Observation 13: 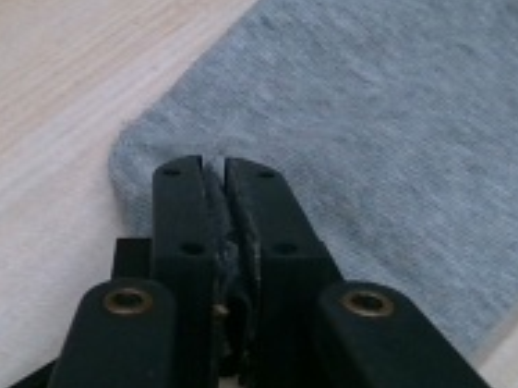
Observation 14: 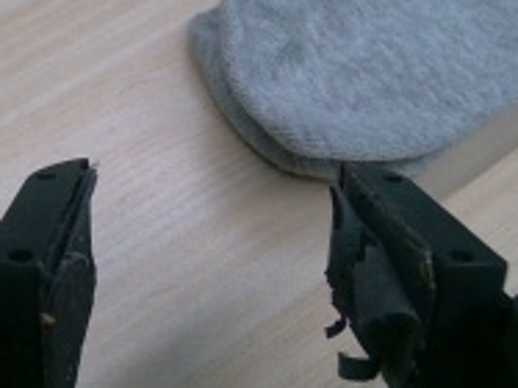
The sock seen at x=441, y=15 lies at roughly 0.172 m from the camera.
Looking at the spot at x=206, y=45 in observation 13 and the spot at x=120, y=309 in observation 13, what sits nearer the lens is the spot at x=120, y=309 in observation 13.
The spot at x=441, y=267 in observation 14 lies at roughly 0.076 m from the camera.
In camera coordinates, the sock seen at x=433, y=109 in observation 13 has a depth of 0.136 m.
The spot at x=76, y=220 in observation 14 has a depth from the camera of 0.086 m.
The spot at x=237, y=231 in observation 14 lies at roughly 0.148 m from the camera.
